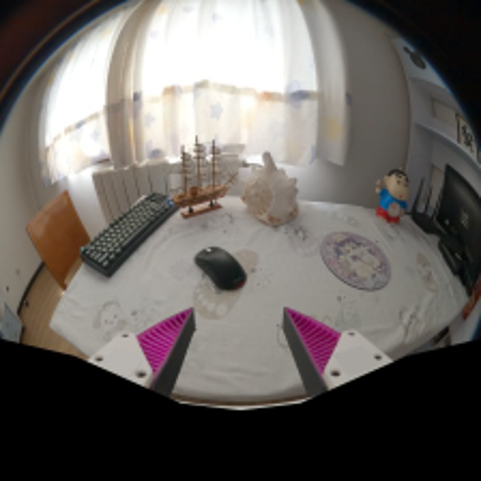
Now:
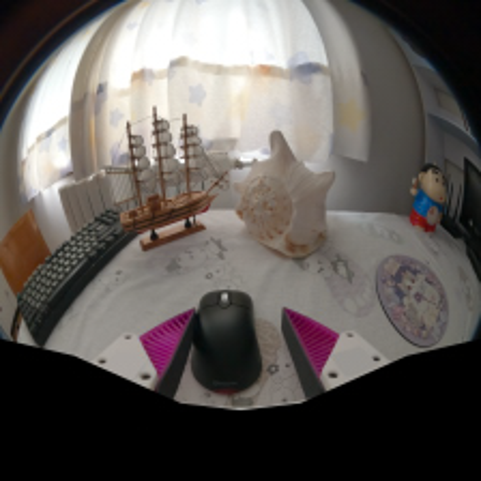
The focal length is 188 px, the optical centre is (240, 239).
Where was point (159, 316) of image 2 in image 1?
[199, 248]
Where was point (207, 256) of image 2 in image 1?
[223, 222]
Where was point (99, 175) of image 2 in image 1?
[135, 165]
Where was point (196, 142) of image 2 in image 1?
[219, 157]
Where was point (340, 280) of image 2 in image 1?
[297, 238]
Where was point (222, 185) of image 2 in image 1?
[233, 182]
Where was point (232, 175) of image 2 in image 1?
[240, 173]
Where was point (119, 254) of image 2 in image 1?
[167, 220]
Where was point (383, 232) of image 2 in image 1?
[342, 217]
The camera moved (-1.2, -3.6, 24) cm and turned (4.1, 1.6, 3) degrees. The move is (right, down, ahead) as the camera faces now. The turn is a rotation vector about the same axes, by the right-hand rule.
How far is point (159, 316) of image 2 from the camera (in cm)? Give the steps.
Same point in image 1: (199, 248)
Lens distortion: too large to triangulate
Depth ~ 20.0 cm
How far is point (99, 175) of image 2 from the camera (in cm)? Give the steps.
Same point in image 1: (135, 165)
Lens distortion: too large to triangulate
Depth ~ 51.3 cm
